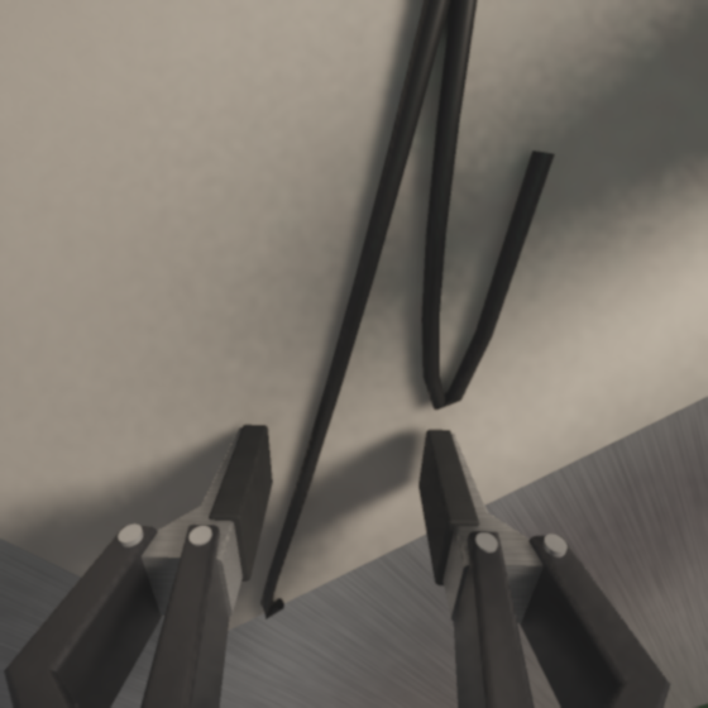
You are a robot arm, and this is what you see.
- In this wrist-cam shot, is pixel x=527, y=341 on the left or the right side of the fingers?
= right
- Relative to my fingertips, how far to the side is pixel x=556, y=204? Report lengths in millimeters. Just the number. Use signs: + is right.
= +51
- Looking at the gripper, is pixel x=307, y=666 off to its left or its right?
= left
- Along the gripper's pointing direction, how far is the fingertip plane from pixel x=307, y=666? Report lengths in millimeters. Just the number.
= 10
